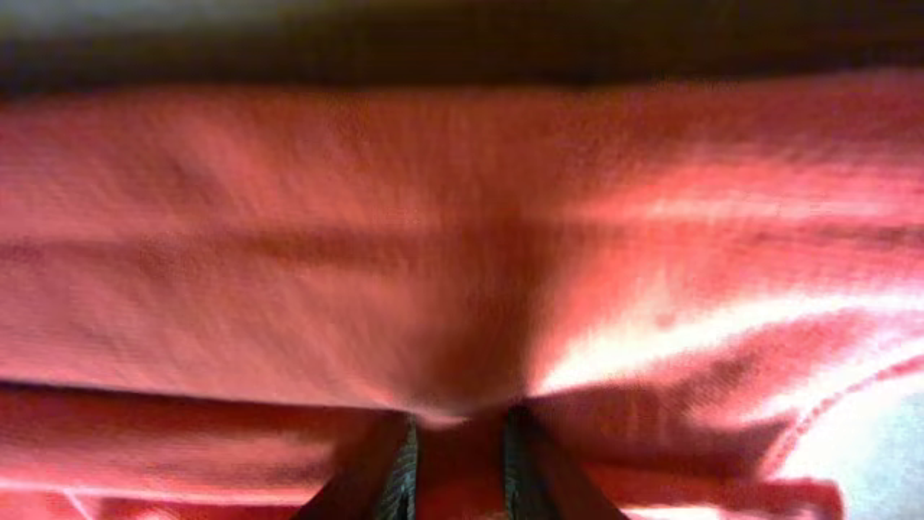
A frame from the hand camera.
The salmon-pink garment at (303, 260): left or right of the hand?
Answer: Left
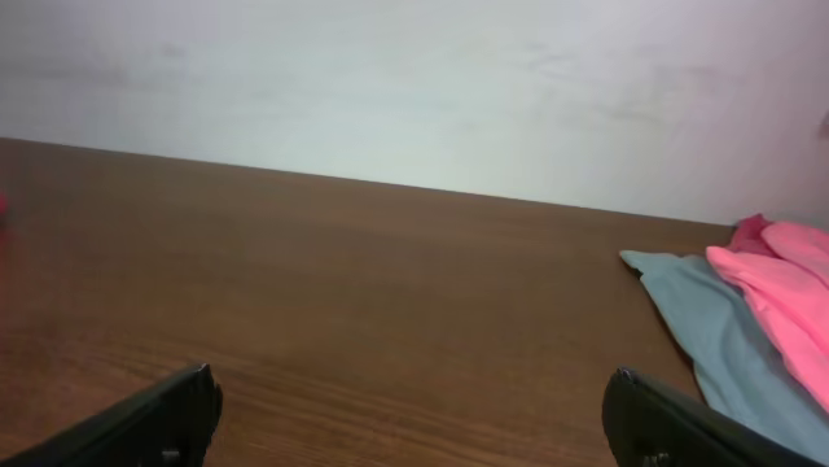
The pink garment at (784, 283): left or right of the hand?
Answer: Right
